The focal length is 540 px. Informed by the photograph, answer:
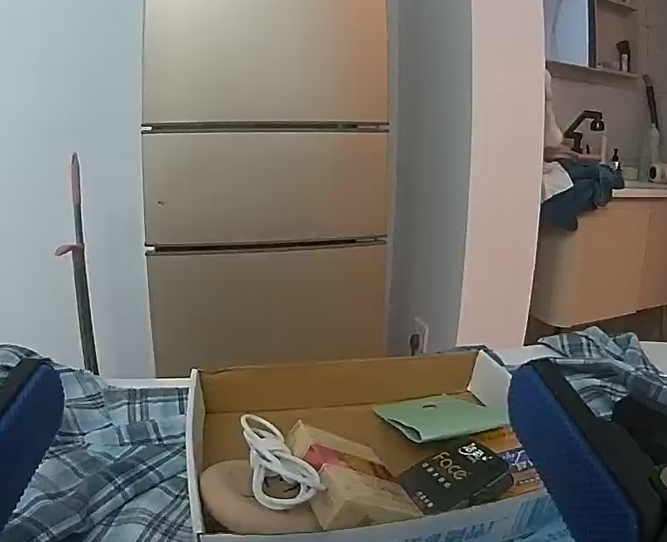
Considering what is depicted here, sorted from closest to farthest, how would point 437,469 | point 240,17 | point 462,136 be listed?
1. point 437,469
2. point 240,17
3. point 462,136

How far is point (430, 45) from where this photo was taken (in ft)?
4.630

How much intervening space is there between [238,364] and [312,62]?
2.183ft

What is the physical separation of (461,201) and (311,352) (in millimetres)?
545

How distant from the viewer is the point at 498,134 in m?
1.292

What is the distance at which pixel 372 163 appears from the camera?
1.131 metres

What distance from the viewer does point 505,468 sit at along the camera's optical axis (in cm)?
29.5

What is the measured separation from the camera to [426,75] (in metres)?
1.459

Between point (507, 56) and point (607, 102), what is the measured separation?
2.949 ft

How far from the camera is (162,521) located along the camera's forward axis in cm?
28.2

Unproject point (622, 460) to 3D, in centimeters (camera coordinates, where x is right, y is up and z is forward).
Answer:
(5.1, -3.4, 8.1)

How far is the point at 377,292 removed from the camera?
3.948 ft

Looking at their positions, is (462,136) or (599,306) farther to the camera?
(599,306)

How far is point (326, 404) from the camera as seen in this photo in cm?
42.4

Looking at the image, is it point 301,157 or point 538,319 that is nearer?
point 301,157

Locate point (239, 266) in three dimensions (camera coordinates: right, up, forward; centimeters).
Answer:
(-19.3, 0.9, 110.3)

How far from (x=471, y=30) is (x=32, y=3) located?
1239mm

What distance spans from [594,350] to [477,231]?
852 millimetres

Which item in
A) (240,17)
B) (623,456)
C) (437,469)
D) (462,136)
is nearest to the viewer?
(623,456)

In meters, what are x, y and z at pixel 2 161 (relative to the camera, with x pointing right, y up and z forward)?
(-0.969, 0.301, 1.335)

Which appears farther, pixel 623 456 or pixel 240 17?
pixel 240 17

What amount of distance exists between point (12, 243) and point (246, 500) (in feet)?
4.841

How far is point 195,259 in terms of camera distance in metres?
1.073
